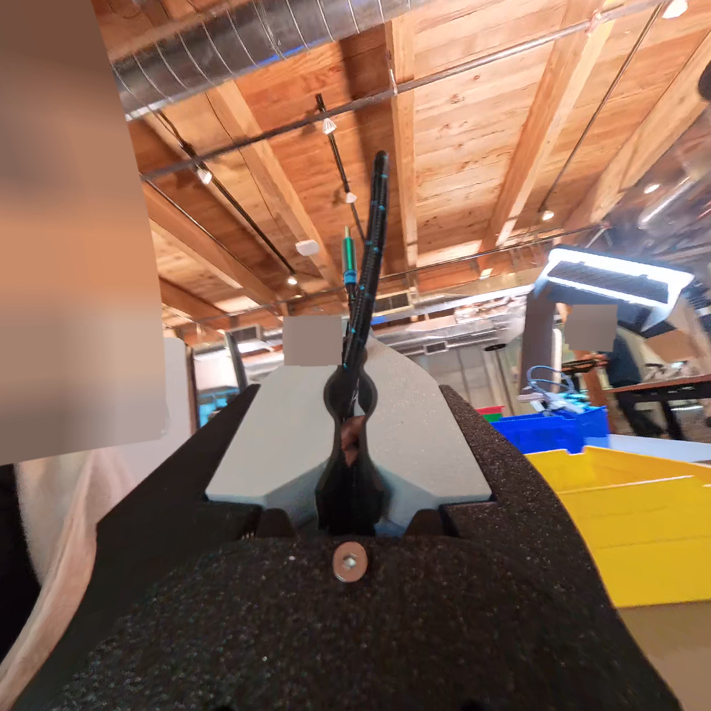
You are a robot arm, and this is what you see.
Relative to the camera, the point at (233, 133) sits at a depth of 2.22m.
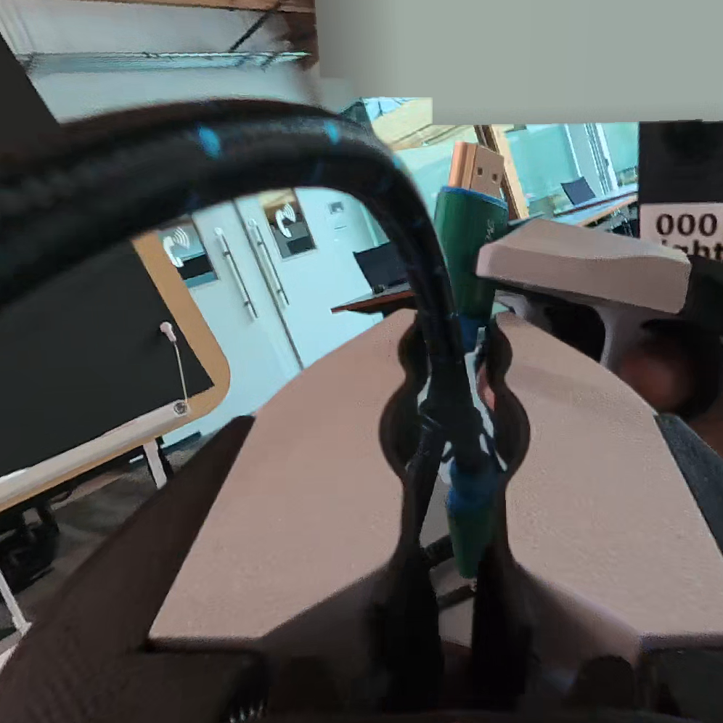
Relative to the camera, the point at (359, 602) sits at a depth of 0.07m.
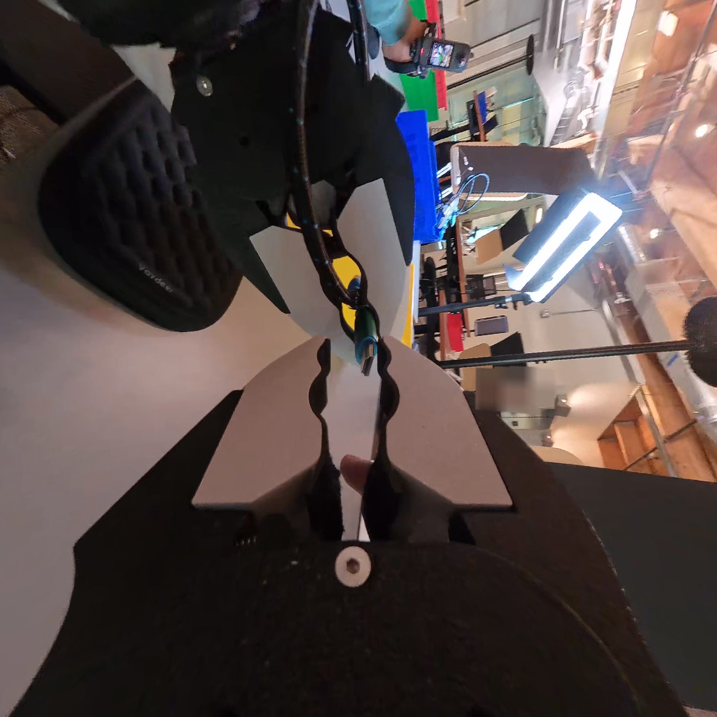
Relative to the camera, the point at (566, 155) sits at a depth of 1.06m.
